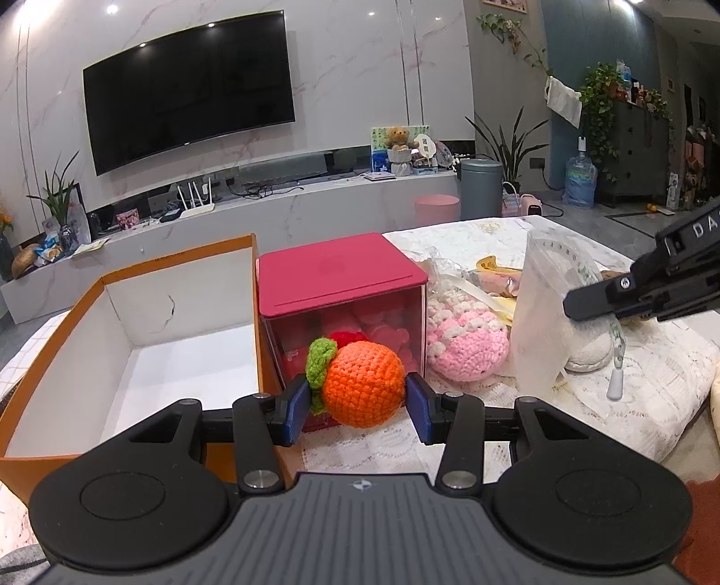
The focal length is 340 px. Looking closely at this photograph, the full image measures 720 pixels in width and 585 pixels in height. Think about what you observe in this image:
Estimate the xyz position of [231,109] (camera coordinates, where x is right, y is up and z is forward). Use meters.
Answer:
(-0.669, 0.956, 1.508)

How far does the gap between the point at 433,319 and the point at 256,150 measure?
1.755m

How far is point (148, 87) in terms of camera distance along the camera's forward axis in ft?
4.240

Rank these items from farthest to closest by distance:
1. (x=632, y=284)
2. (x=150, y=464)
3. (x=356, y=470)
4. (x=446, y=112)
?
(x=446, y=112), (x=356, y=470), (x=632, y=284), (x=150, y=464)

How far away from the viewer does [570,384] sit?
267 mm

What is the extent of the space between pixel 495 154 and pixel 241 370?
2.292 meters

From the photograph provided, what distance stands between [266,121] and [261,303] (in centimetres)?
169.4

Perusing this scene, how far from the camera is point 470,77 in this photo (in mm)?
1843

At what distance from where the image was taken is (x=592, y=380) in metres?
0.266

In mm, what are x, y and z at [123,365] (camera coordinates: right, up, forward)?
(-295, -89, 344)

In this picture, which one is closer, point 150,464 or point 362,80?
point 150,464

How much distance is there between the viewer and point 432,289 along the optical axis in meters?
0.338

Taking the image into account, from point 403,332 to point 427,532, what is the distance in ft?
0.716

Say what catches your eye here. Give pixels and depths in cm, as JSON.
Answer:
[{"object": "crocheted orange", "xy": [362, 385], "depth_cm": 13.7}, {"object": "pink-lidded box", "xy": [338, 279], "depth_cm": 25.5}, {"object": "bag", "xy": [541, 315], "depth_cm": 21.0}, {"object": "open orange cardboard box", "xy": [130, 324], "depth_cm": 37.1}]

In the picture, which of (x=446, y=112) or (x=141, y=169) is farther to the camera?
(x=446, y=112)

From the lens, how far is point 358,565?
0.043 meters

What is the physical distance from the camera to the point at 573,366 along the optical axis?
0.279 metres

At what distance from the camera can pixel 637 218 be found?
6.846 ft
